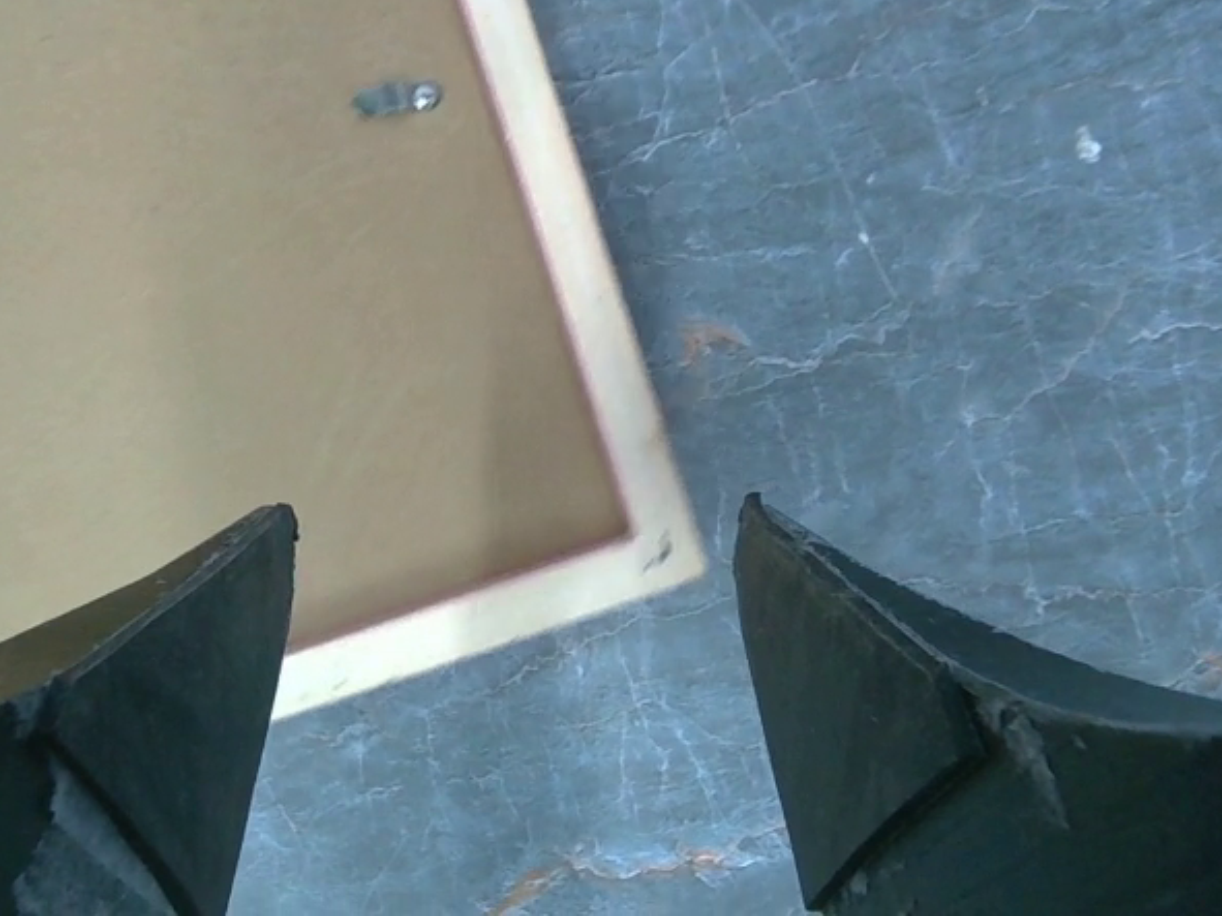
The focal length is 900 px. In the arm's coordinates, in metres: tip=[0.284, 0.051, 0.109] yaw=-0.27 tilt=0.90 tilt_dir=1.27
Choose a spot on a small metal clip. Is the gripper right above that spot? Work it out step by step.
Small metal clip: at (395, 98)
Where the gripper would land: (500, 486)
Error right in the picture: about -0.028 m
Error up in the picture: about 0.105 m
Picture right, in the arm's axes = (cos(yaw), sin(yaw)) = (cos(-0.27), sin(-0.27)) = (0.964, -0.267)
Picture up, in the arm's axes = (-sin(yaw), cos(yaw)) = (0.267, 0.964)
Move = error right * picture right + error up * picture up = -0.028 * (0.964, -0.267) + 0.105 * (0.267, 0.964) = (0.001, 0.109) m
New position = tip + move = (0.284, 0.051) + (0.001, 0.109) = (0.285, 0.160) m
Length of the move = sqrt(0.001^2 + 0.109^2) = 0.109 m
Lined up (within 0.02 m)? 0.109 >= 0.02, so no
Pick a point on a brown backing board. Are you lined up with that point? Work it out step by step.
Brown backing board: at (85, 300)
Where the gripper would land: (500, 486)
Error right in the picture: about -0.110 m
Error up in the picture: about 0.049 m
Picture right, in the arm's axes = (cos(yaw), sin(yaw)) = (cos(-0.27), sin(-0.27)) = (0.964, -0.267)
Picture up, in the arm's axes = (-sin(yaw), cos(yaw)) = (0.267, 0.964)
Move = error right * picture right + error up * picture up = -0.110 * (0.964, -0.267) + 0.049 * (0.267, 0.964) = (-0.093, 0.077) m
New position = tip + move = (0.284, 0.051) + (-0.093, 0.077) = (0.191, 0.128) m
Length of the move = sqrt((-0.093)^2 + 0.077^2) = 0.121 m
Lined up (within 0.02 m)? 0.121 >= 0.02, so no
